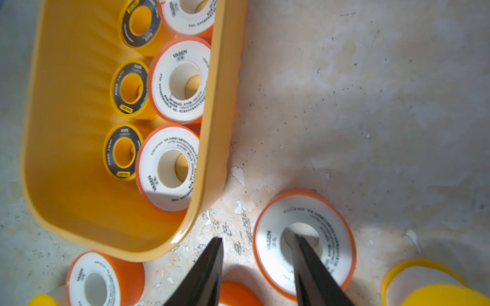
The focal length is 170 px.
- is the claw on the left of the black-and-yellow spool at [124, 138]?
[a] Yes [b] No
- [b] No
- To get to the black-and-yellow spool, what vertical direction in the photo does the orange-rimmed sealing tape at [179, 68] need to move in?
[a] up [b] down
- [b] down
- Which way — left or right — should the gripper slide to line up with the orange-rimmed sealing tape?
[a] left [b] right
- [a] left
